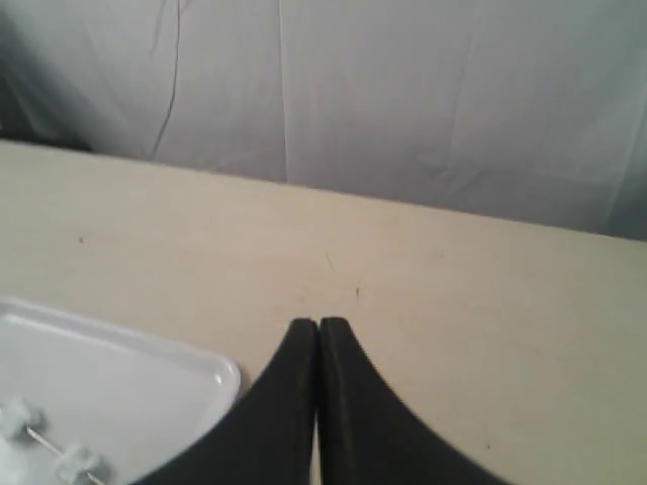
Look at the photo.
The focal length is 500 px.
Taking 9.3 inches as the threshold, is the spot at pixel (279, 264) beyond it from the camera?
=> yes
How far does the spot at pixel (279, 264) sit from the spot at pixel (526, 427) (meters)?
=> I get 0.280 meters.
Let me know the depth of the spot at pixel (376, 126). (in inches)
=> Roughly 28.7 inches.
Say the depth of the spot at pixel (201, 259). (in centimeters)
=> The camera is 54.6 centimeters from the spot at pixel (201, 259).
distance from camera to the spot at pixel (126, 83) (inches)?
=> It's roughly 32.1 inches from the lens.
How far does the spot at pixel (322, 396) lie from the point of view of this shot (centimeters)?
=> 9.8 centimeters, roughly.
